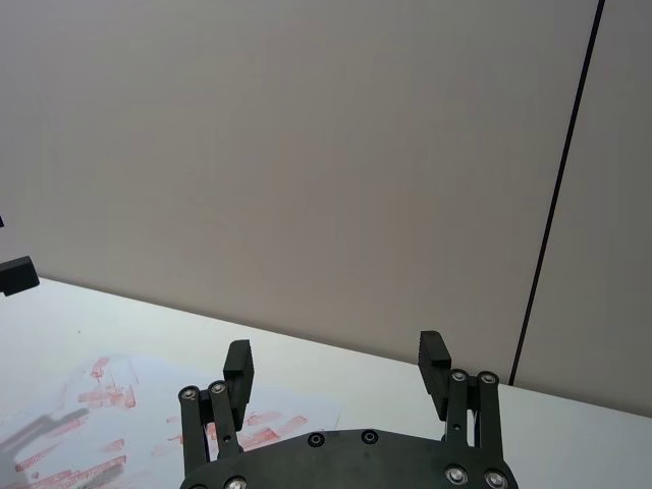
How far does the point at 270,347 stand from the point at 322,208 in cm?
16.6

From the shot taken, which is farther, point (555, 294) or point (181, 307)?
point (181, 307)

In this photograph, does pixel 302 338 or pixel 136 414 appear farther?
pixel 302 338

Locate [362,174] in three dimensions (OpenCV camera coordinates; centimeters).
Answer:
(3.5, -7.3, 41.8)

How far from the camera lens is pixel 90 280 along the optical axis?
1.902ft

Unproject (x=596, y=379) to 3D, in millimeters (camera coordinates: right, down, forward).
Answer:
(285, 144, 421)

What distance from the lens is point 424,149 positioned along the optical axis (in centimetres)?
39.0

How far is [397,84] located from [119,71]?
0.314 metres

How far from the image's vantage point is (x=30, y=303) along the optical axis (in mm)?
485

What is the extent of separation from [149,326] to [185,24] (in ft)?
1.090

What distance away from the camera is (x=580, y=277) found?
40.1 cm

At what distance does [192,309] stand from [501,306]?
0.391m

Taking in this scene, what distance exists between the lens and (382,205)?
42.7 cm

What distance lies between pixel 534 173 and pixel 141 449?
0.425 meters

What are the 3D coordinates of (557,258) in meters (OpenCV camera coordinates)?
(0.232, 0.014, 0.402)

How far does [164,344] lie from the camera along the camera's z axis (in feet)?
1.441

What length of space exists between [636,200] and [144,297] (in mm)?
585

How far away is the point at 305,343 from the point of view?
0.458m

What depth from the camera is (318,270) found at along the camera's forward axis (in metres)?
0.481

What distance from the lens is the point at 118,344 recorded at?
0.435 metres

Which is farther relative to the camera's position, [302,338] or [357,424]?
[302,338]
